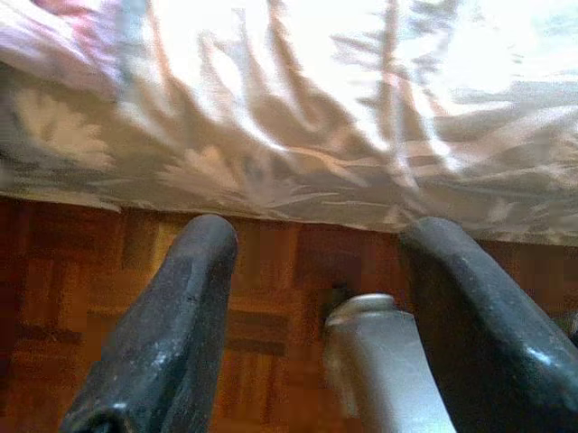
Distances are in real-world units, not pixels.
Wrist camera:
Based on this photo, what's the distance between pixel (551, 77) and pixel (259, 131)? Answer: 0.213 m
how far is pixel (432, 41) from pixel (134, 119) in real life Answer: 0.224 m
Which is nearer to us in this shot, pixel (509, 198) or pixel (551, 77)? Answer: Pixel (551, 77)
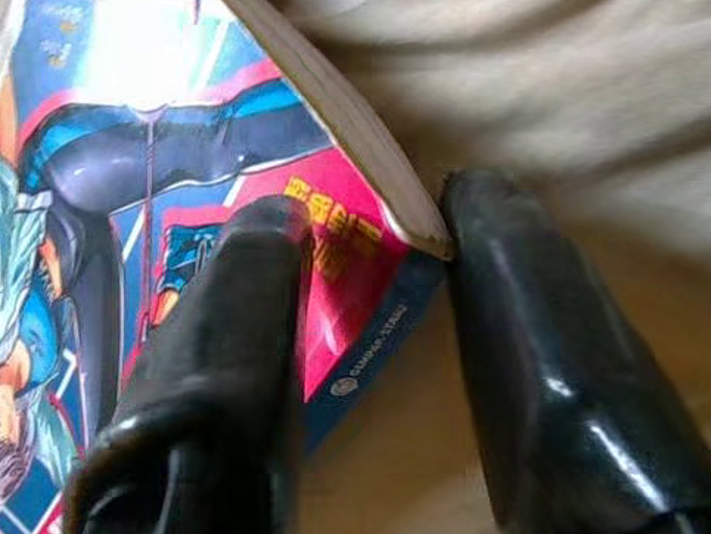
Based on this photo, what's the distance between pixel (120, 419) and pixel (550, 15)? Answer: 0.087 m
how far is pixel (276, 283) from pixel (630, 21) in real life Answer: 0.069 m
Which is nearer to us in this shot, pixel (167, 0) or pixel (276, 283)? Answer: Pixel (276, 283)
